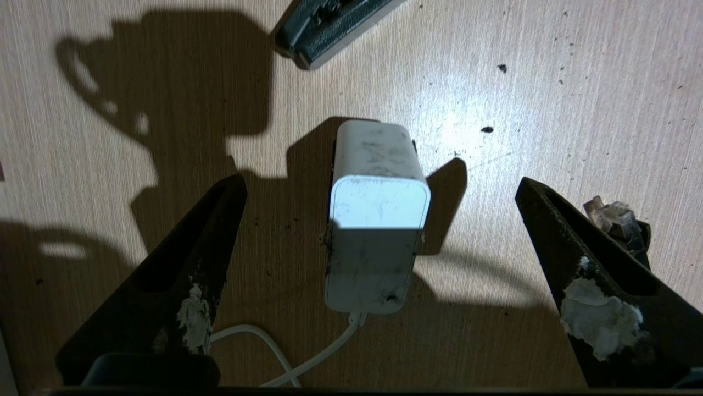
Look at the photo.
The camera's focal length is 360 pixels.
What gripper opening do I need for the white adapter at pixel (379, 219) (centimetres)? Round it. 3 centimetres
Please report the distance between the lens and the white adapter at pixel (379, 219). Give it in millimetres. 103 millimetres
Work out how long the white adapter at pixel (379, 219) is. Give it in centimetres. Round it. 7 centimetres
